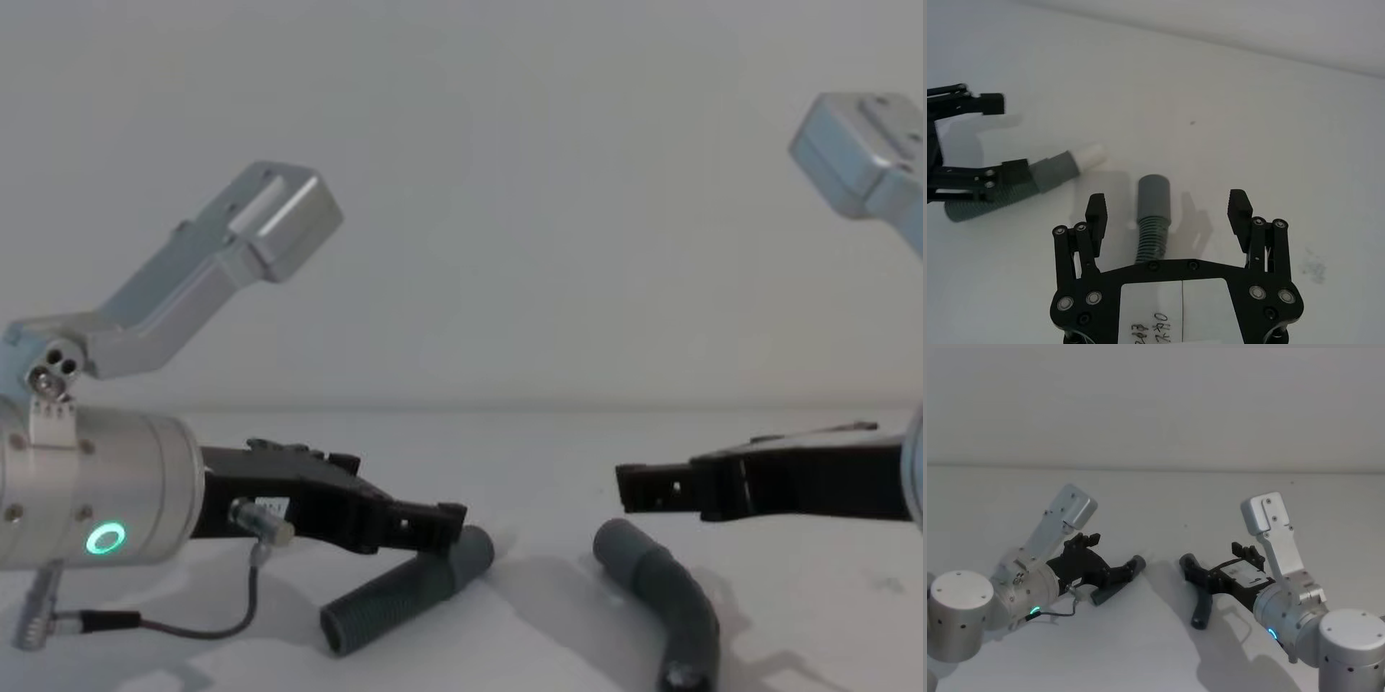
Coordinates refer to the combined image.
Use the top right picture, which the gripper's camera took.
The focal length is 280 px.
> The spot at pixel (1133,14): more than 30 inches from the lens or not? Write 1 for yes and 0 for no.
0
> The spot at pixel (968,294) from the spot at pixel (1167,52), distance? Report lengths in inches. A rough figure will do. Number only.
12
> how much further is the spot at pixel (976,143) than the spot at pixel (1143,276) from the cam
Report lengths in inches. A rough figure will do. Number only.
6
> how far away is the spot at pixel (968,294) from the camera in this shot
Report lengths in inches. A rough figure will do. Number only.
7
